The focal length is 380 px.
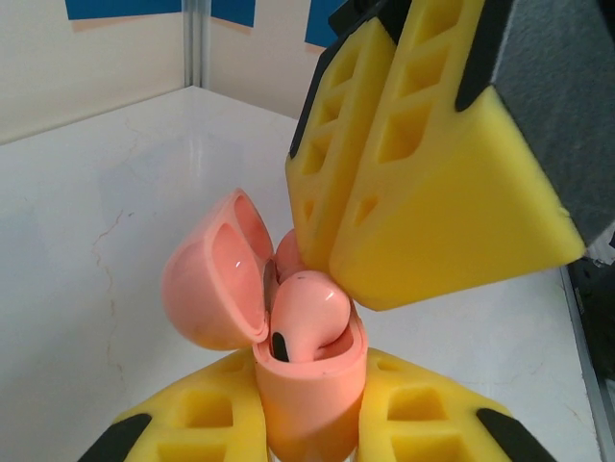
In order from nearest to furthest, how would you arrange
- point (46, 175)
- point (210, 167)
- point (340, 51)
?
1. point (340, 51)
2. point (46, 175)
3. point (210, 167)

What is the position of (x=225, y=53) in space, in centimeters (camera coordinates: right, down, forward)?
(-17.3, -36.4, 78.1)

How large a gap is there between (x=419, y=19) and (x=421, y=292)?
51mm

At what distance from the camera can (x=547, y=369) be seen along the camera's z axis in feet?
1.124

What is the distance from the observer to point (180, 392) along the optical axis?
0.227 feet

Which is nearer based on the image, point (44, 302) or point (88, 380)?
point (88, 380)

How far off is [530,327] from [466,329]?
75 millimetres

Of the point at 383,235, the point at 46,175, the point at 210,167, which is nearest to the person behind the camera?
the point at 383,235

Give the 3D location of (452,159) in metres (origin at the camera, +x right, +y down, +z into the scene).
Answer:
(0.021, -0.010, 0.054)

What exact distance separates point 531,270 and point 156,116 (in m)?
0.665

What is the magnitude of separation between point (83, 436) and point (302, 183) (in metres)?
0.244

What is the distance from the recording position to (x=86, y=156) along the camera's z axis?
1.614 ft

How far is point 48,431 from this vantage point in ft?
0.766

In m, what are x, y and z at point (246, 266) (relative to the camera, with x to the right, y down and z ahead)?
(-0.012, 0.007, 0.076)

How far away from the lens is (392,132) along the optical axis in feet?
0.225

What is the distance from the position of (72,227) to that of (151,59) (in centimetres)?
45.1

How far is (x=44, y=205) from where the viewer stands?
402 mm

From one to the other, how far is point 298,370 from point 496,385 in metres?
0.322

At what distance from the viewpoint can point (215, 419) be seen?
2.77 inches

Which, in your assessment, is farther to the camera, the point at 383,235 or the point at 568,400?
the point at 568,400

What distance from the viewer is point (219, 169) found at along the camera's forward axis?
1.728 ft

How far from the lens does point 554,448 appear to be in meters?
0.284

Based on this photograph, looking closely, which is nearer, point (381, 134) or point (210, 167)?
point (381, 134)
